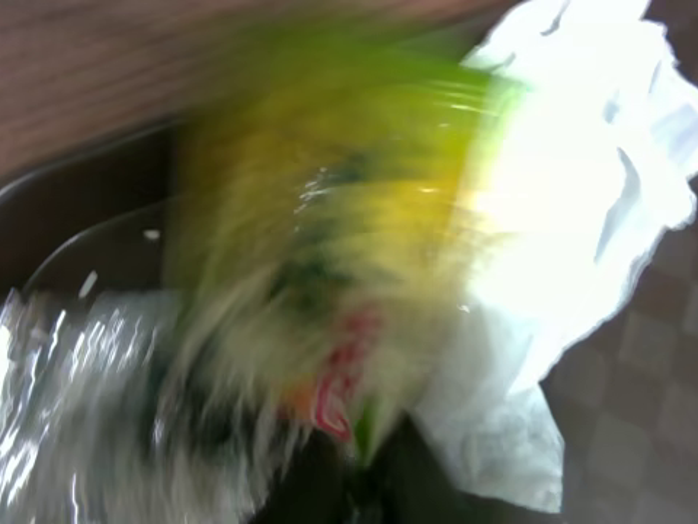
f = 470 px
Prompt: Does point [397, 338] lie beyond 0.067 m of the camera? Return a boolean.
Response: True

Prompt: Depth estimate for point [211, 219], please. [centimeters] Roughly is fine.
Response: Somewhere near 12 cm.

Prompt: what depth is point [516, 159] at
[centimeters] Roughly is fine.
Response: I'd estimate 11 cm.

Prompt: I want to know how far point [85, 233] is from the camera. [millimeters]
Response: Somewhere near 121 mm.

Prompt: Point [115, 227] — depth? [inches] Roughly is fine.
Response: The camera is 5 in from point [115, 227].

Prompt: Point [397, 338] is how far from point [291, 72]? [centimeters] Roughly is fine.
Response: ~8 cm

